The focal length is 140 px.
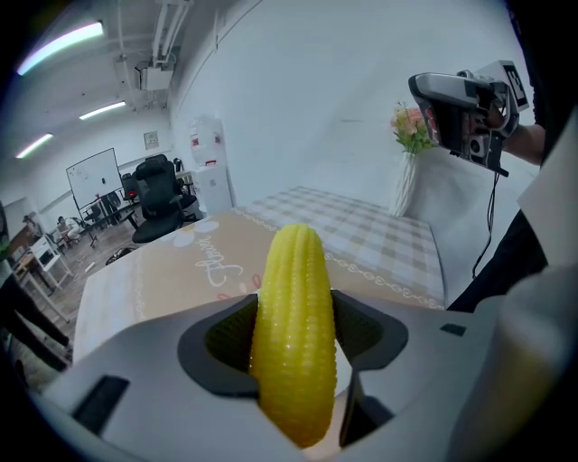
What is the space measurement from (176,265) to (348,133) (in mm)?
724

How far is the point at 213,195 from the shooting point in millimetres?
1041

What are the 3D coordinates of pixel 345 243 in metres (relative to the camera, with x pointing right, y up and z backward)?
(0.131, -0.029, -0.313)

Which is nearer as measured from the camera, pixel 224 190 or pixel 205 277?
pixel 205 277

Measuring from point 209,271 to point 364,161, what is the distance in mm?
635

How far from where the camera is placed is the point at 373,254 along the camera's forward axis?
273 mm

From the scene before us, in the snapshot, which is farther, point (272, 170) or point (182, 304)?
point (272, 170)

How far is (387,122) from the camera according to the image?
360 millimetres

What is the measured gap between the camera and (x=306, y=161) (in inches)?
25.58

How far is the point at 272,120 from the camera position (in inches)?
25.33

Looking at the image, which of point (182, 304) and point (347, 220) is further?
point (347, 220)

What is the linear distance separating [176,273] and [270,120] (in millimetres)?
846

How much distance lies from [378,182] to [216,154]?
1111 millimetres

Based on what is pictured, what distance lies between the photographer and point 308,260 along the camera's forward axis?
9.6 cm

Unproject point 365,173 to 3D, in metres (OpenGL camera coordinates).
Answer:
(0.311, 0.241, -0.505)

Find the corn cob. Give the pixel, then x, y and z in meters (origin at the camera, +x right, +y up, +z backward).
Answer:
(293,335), at (0.002, -0.056, -0.063)

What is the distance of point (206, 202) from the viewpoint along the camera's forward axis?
3.425ft

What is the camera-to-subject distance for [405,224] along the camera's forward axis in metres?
0.386
